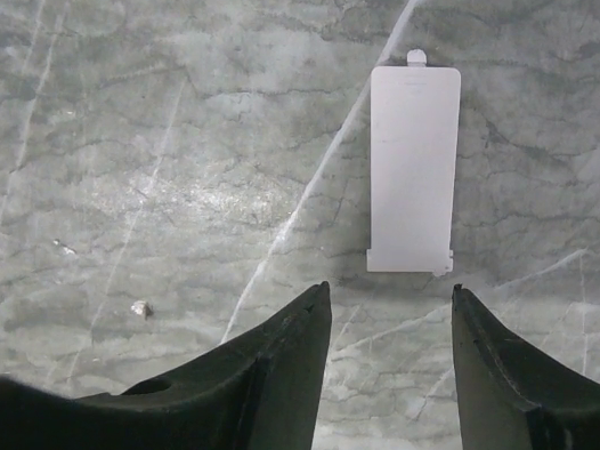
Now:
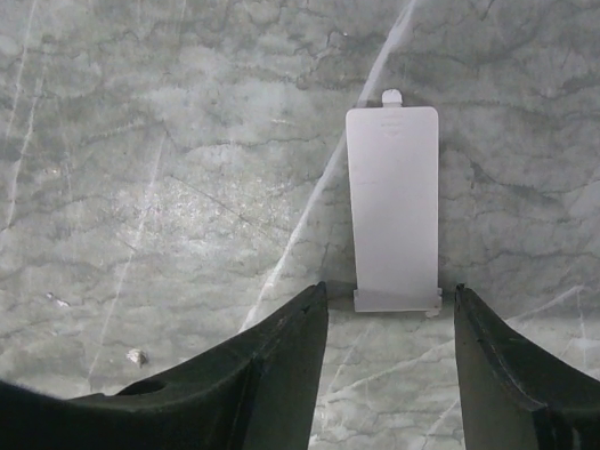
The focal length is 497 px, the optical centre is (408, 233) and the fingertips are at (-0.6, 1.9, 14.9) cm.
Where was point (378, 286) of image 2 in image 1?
[391, 242]
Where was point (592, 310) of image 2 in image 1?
[593, 274]
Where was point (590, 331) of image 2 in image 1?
[590, 296]
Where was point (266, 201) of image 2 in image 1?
[283, 152]
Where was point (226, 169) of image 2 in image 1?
[245, 118]
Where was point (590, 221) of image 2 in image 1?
[596, 185]
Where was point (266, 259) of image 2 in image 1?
[279, 212]
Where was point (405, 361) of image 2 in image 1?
[410, 320]
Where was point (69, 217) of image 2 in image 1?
[81, 161]
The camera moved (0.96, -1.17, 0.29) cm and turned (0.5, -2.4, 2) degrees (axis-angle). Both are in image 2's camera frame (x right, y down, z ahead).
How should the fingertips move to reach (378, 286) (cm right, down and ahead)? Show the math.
Same point in image 1: (391, 242)
Lens distortion: small
Without the rotation = (391, 242) rotated by (-0.5, 2.4, -2) degrees = (412, 247)
Parallax in y = 247 - 286 = -39 px
Pixels from centre = 247 - 233 = 14 px
Depth = (focal length · move down - pixels from centre · move ahead) / parallax = (497 · (-1.17) - 14 · 0.29) / (-39) = (-581.49 - 4.06) / (-39) = -585.55 / (-39) = 15.0 cm
Right of the camera = (x - centre x) · depth / focal length = (378 - 408) · 15.0 / 497 = -0.9 cm
Down from the camera = (y - centre y) · depth / focal length = (286 - 233) · 15.0 / 497 = 1.6 cm
From the fingertips = (right, down, depth) - fingertips = (-0.9, 1.6, 15.0) - (-0.6, 1.9, 14.9) = (-0.3, -0.3, 0.1) cm
Is that point where the fingertips would close? yes
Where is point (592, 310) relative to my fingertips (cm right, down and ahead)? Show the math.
Same point in image 1: (593, 274)
Lens distortion: small
Without the rotation = (593, 274) rotated by (-0.5, 2.4, -2) degrees = (619, 272)
Parallax in y = 272 - 310 = -38 px
Pixels from centre = 272 - 233 = 39 px
Depth = (focal length · move down - pixels from centre · move ahead) / parallax = (497 · (-1.17) - 39 · 0.29) / (-38) = (-581.49 - 11.31) / (-38) = -592.8 / (-38) = 15.6 cm
Right of the camera = (x - centre x) · depth / focal length = (592 - 408) · 15.6 / 497 = 5.8 cm
Down from the camera = (y - centre y) · depth / focal length = (310 - 233) · 15.6 / 497 = 2.4 cm
From the fingertips = (right, down, depth) - fingertips = (5.8, 2.4, 15.6) - (-0.6, 1.9, 14.9) = (6.4, 0.5, 0.7) cm
Is that point where the fingertips would close? no
